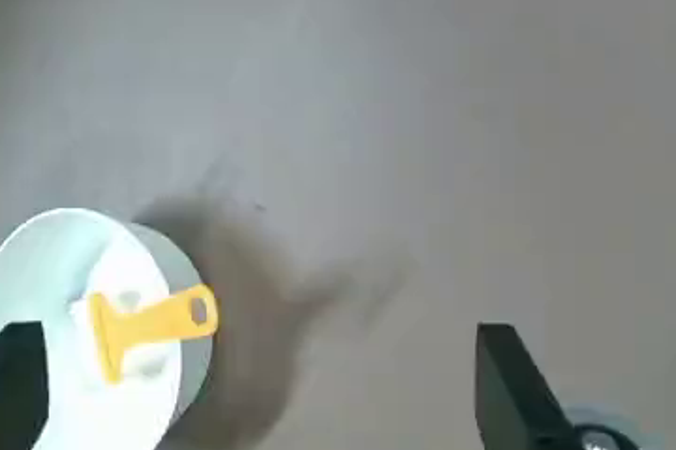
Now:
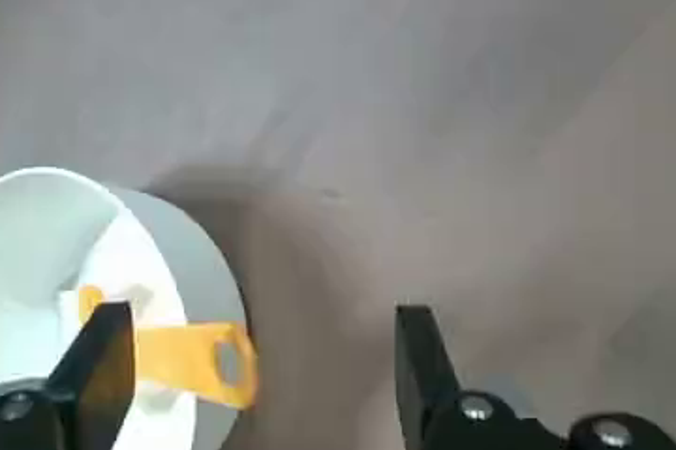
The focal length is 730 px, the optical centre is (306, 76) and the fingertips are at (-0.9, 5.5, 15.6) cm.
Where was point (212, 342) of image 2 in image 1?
[190, 299]
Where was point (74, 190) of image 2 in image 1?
[84, 221]
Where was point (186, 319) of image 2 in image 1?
[170, 293]
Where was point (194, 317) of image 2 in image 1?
[176, 289]
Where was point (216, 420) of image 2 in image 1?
[194, 361]
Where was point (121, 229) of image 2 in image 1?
[115, 248]
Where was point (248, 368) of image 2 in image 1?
[213, 306]
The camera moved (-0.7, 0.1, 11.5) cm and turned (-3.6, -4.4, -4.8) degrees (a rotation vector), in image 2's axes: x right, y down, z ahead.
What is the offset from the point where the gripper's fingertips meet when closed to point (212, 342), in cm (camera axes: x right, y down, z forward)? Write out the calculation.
In image 1: (190, 299)
Lens distortion: small
With the camera's turn undone = (190, 299) rotated by (3.6, 4.4, 4.8) degrees = (232, 240)
Shift in y = 240 − 342 = -102 px
Pixels from centre = 240 − 76 = 164 px
Depth = (focal length × move down − pixels from centre × move ahead) / shift = (730 × 0.1 − 164 × 11.5) / (-102) = (73 − 1886) / (-102) = -1813 / (-102) = 17.8 cm
Right of the camera = (x − centre x) × depth / focal length = (212 − 306) × 17.8 / 730 = -2.3 cm
Down from the camera = (y − centre y) × depth / focal length = (342 − 76) × 17.8 / 730 = 6.5 cm
Offset = (right, down, depth) − fingertips = (-2.3, 6.5, 17.8) − (-0.9, 5.5, 15.6) = (-1.4, 1.0, 2.2) cm
Is that point where the fingertips would close? no
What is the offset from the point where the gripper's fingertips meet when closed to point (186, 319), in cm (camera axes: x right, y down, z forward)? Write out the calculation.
In image 1: (170, 293)
Lens distortion: small
With the camera's turn undone = (170, 293) rotated by (3.6, 4.4, 4.8) degrees = (214, 232)
Shift in y = 232 − 319 = -87 px
Pixels from centre = 232 − 76 = 156 px
Depth = (focal length × move down − pixels from centre × move ahead) / shift = (730 × 0.1 − 156 × 11.5) / (-87) = (73 − 1794) / (-87) = -1721 / (-87) = 19.8 cm
Right of the camera = (x − centre x) × depth / focal length = (186 − 306) × 19.8 / 730 = -3.3 cm
Down from the camera = (y − centre y) × depth / focal length = (319 − 76) × 19.8 / 730 = 6.6 cm
Offset = (right, down, depth) − fingertips = (-3.3, 6.6, 19.8) − (-0.9, 5.5, 15.6) = (-2.4, 1.1, 4.2) cm
Is that point where the fingertips would close? no
